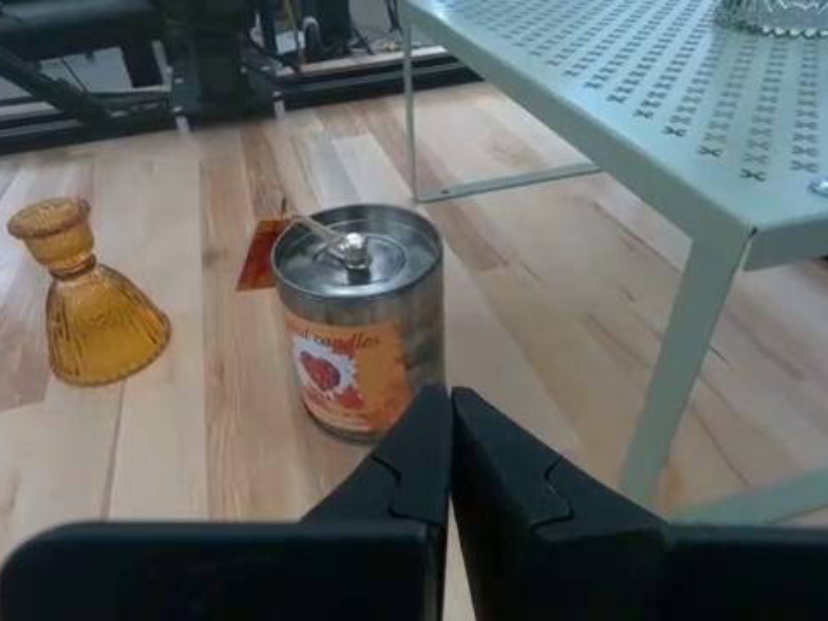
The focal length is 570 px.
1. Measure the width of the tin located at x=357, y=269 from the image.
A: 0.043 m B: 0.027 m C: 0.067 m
C
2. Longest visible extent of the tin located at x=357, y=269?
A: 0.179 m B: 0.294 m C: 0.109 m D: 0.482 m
C
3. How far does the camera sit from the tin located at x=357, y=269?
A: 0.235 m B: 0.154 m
A
